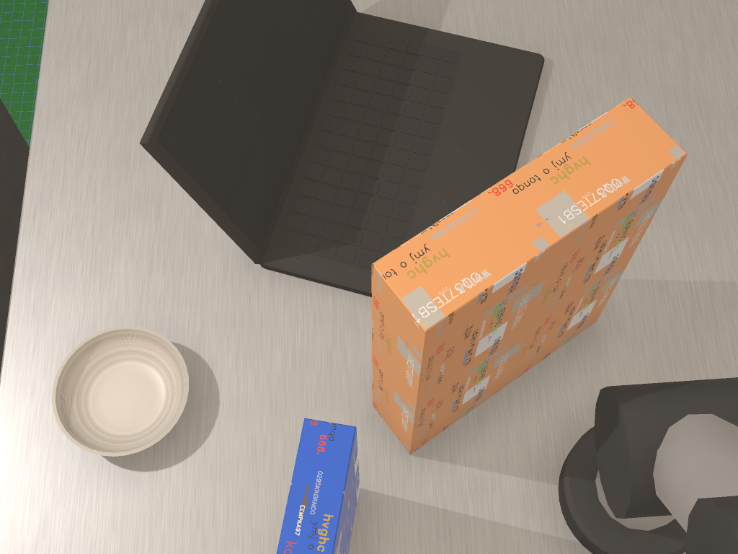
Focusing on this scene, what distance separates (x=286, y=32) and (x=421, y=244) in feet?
1.279

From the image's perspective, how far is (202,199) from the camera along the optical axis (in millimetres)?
820

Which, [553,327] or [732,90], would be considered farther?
[732,90]

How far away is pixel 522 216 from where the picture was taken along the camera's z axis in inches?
24.03

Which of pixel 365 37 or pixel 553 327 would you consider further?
pixel 365 37

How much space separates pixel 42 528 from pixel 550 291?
465 mm

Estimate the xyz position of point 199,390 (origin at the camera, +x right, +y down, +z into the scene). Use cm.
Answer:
(-15.0, 10.0, 86.3)

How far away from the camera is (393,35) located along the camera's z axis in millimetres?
1012

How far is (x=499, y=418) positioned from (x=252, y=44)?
39.5 centimetres

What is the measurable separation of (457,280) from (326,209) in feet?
1.153

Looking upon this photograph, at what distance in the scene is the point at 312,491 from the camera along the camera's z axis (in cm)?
64.0

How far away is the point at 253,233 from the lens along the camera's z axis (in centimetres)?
88.6

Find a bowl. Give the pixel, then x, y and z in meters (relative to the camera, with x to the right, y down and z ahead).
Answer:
(120, 391), at (-0.219, 0.101, 0.859)

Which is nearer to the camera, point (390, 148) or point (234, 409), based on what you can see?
point (234, 409)

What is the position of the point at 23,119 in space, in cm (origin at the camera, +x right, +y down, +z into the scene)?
(-72.4, -33.0, 204.2)

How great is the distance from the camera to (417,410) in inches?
28.57

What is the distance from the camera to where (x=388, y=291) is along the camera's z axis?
1.965 ft

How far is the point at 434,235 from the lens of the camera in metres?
0.605

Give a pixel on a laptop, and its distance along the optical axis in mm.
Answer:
[336,130], 962 mm
